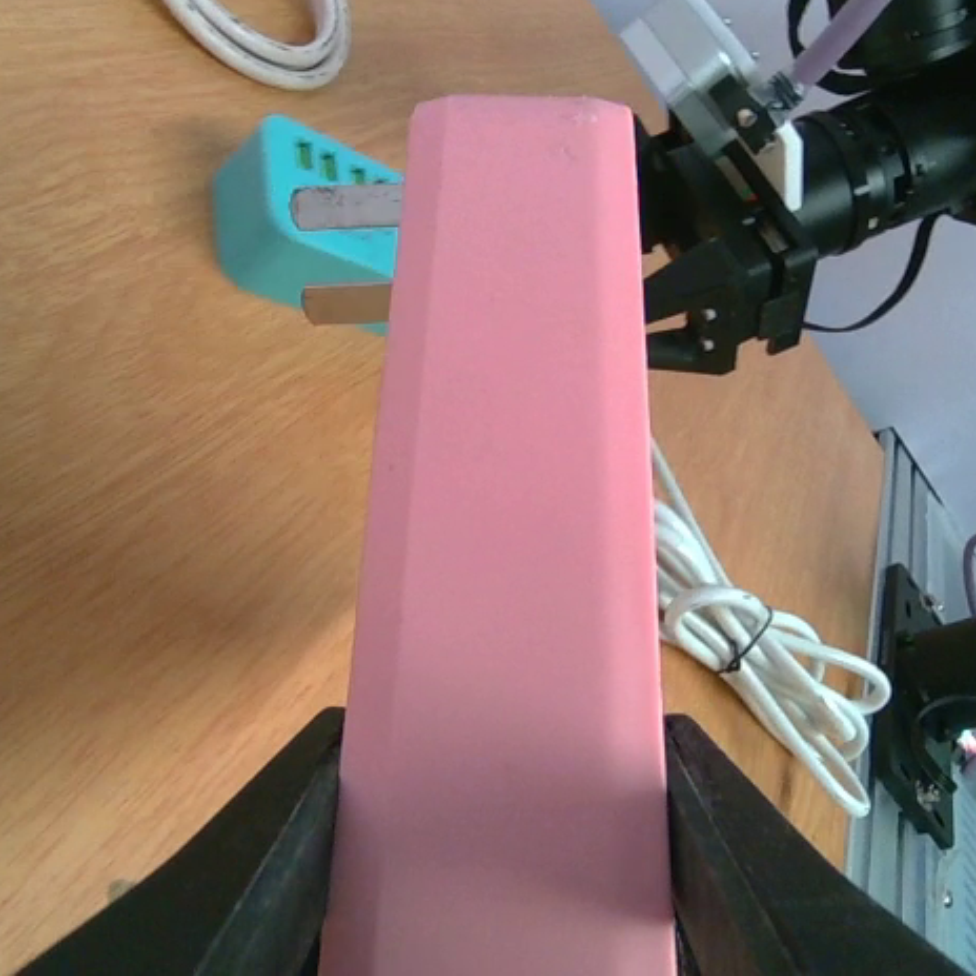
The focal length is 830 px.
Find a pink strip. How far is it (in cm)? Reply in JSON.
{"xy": [499, 848], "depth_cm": 7.1}
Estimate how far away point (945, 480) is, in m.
0.762
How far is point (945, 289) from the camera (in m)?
0.678
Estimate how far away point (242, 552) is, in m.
0.222
